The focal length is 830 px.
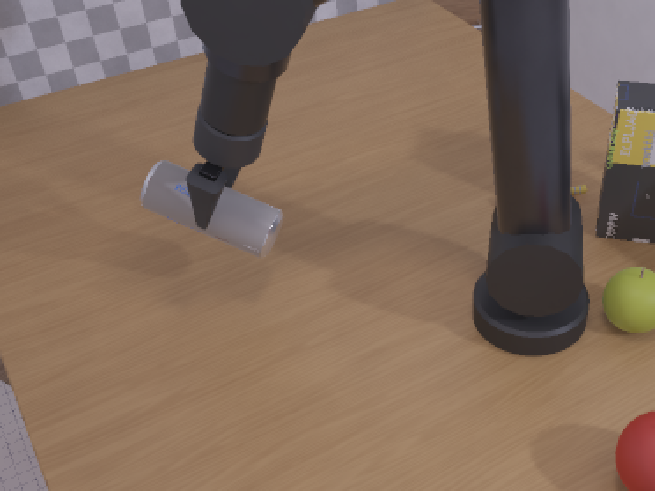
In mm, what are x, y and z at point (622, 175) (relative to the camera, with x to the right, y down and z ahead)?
(328, -79, 890)

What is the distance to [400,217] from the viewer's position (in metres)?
1.014

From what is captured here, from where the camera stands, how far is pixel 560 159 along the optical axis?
0.704m

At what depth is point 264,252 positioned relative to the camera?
844 millimetres

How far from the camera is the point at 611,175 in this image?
0.894m

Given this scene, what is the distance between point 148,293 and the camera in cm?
94.6

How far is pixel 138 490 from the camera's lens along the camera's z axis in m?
0.744

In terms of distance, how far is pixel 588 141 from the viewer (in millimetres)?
1111

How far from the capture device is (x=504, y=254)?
0.750m

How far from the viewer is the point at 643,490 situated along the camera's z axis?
0.640 metres

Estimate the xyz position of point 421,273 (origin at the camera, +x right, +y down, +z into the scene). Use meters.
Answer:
(0.107, 0.032, 0.930)

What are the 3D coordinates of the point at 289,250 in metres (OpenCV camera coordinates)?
(-0.042, 0.007, 0.982)
